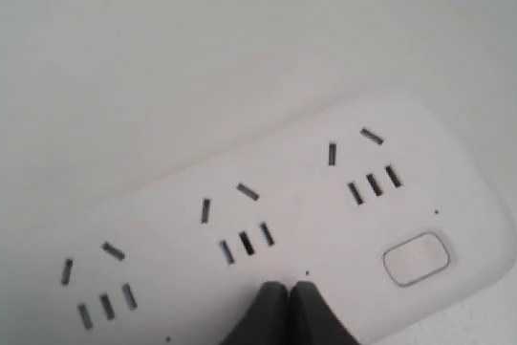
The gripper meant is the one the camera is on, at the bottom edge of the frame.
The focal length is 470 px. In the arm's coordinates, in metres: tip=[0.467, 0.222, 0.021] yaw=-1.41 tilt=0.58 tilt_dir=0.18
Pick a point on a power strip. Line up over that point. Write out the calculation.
Power strip: pixel (362, 202)
Going straight down, the gripper lands at: (286, 336)
Offset right in the picture ~ 0.023 m
Offset up in the picture ~ 0.041 m
Picture right, in the arm's axes = (cos(yaw), sin(yaw)) = (cos(-1.41), sin(-1.41)) = (0.160, -0.987)
Picture up, in the arm's axes = (-sin(yaw), cos(yaw)) = (0.987, 0.160)
Move = offset right * picture right + offset up * picture up = 0.023 * (0.160, -0.987) + 0.041 * (0.987, 0.160) = (0.044, -0.016) m
New position = tip + move = (0.467, 0.222) + (0.044, -0.016) = (0.511, 0.206) m
Distance to move = sqrt(0.044**2 + (-0.016)**2) = 0.047 m
Lined up before the move (within 0.02 m)? 0.047 >= 0.02, so no
